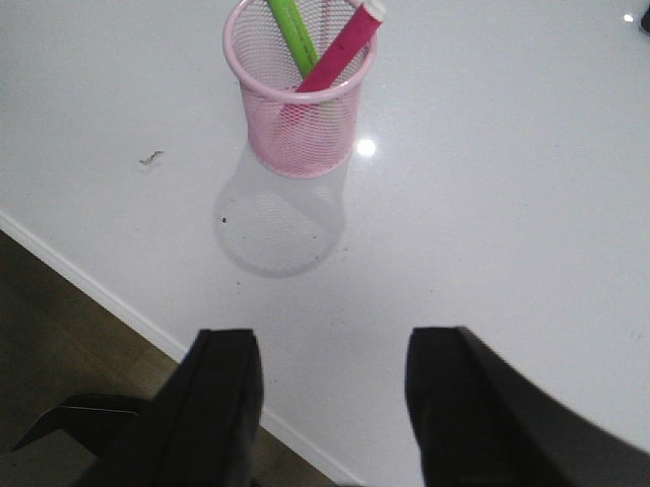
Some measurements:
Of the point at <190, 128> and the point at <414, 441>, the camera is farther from the point at <190, 128>.
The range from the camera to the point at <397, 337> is 12.8 in.
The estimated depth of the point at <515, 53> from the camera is 16.4 in.
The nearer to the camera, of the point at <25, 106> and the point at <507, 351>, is the point at <507, 351>.
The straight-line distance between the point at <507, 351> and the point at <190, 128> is 10.8 in.
